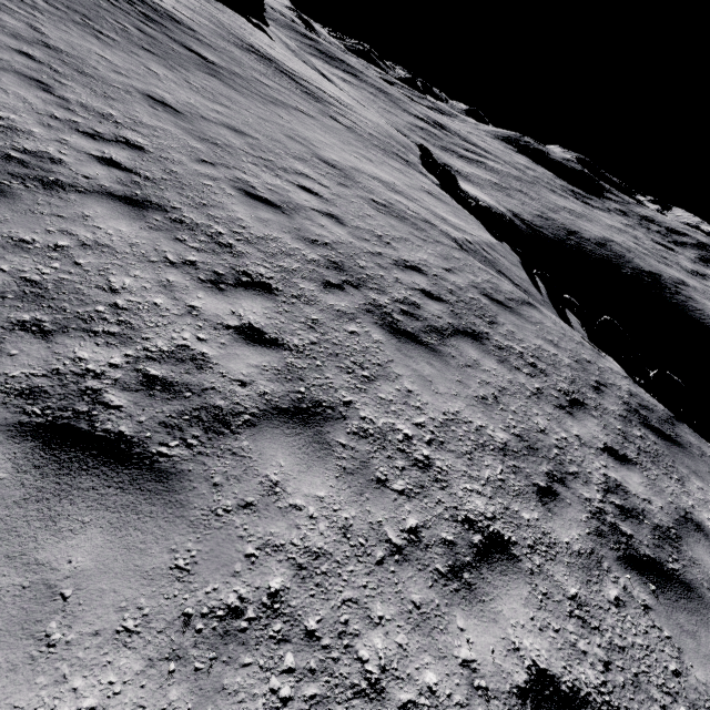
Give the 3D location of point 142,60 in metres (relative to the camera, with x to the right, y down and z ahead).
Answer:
(-6.12, -8.48, 10.23)

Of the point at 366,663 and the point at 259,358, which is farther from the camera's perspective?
the point at 259,358

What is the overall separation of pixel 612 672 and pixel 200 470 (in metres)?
3.83

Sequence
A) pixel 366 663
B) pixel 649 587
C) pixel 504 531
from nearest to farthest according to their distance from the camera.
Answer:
pixel 366 663 → pixel 504 531 → pixel 649 587

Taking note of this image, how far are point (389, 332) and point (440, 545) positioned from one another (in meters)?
3.06

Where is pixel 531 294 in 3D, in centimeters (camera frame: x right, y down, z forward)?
(630, -215, 1263)

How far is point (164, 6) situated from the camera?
17.3 m

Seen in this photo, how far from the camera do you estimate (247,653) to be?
2.12 meters

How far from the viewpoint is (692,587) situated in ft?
13.7

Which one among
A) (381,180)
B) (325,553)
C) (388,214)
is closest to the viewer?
(325,553)

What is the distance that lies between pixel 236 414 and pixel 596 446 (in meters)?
5.47

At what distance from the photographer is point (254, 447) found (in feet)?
10.2

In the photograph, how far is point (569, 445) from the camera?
527cm

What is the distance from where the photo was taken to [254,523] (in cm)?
266

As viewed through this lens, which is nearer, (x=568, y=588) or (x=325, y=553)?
(x=325, y=553)

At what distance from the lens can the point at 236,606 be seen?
2.26 metres

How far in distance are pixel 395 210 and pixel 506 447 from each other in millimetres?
8154

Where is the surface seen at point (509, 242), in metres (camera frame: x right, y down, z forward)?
(25.58, -18.61, 58.69)

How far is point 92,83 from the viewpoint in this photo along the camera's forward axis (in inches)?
293

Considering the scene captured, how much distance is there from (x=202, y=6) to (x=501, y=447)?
3305cm

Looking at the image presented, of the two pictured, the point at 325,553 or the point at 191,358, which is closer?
the point at 325,553

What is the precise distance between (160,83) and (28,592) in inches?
465

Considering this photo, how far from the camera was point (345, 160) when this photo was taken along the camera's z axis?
12469 millimetres
